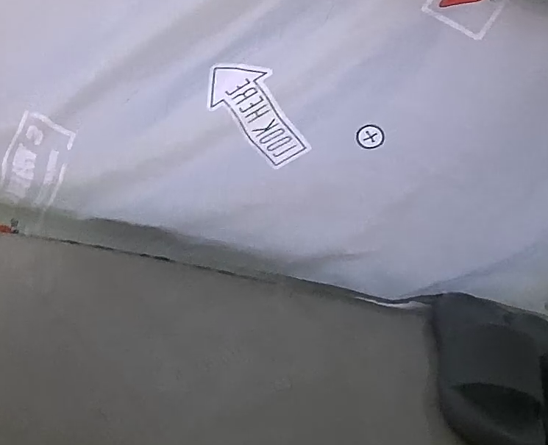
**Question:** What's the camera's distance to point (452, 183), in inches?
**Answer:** 24 inches

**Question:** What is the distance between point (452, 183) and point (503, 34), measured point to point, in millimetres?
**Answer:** 185 millimetres

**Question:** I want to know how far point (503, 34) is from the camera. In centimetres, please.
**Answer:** 52 centimetres

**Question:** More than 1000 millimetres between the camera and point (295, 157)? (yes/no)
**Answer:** no

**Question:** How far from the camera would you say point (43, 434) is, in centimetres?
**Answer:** 38 centimetres

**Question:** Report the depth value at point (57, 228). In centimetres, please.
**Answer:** 64 centimetres

